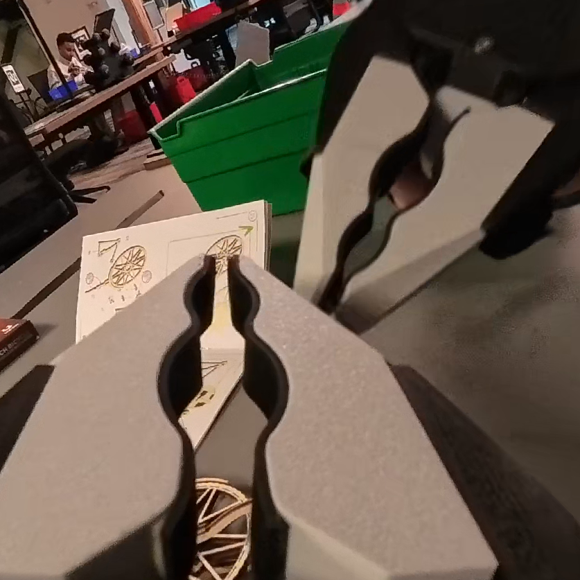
Which is further into the scene, the surface at (535, 84) or the surface at (338, 438)? Tell me briefly.
Answer: Farther: the surface at (535, 84)
need distance the spoked wooden wheel located at (216, 553) to the surface at (567, 310)
[m] No need to be exact. Tell me briefly.
Answer: Roughly 0.18 m.
Could you estimate how far the spoked wooden wheel located at (216, 553) is from the camera in m? No need to be exact. Tell me briefly.
Answer: About 0.19 m.
how much further back is the surface at (506, 111) compared to the surface at (305, 409)
[m] No need to be exact. Tell me briefly.
Answer: The surface at (506, 111) sits 0.10 m further back.
Estimate how far the surface at (305, 409) lies from the surface at (506, 111) in the physical scene. [m] No need to be exact. Tell me briefly.
Answer: Somewhere around 0.14 m.
Tell me the distance from the viewpoint to the surface at (567, 310). [m] No need to be exact. Tell me briefly.
Answer: It's about 0.26 m away.
